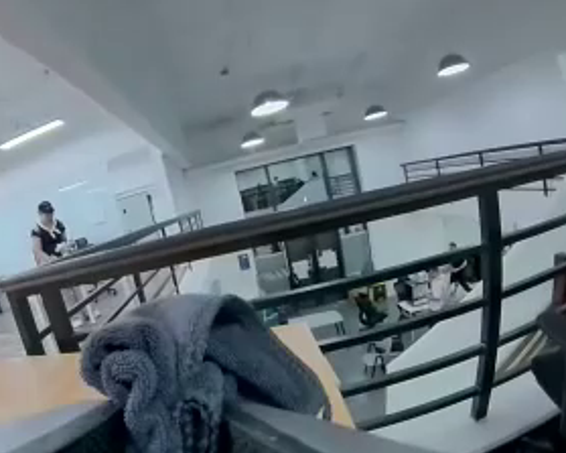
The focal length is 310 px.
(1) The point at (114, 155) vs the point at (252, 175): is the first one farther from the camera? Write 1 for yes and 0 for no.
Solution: 0
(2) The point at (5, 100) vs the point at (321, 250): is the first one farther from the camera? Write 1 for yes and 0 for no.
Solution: 0
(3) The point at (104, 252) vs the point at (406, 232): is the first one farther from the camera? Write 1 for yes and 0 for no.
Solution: 0
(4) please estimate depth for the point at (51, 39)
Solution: about 1.14 meters
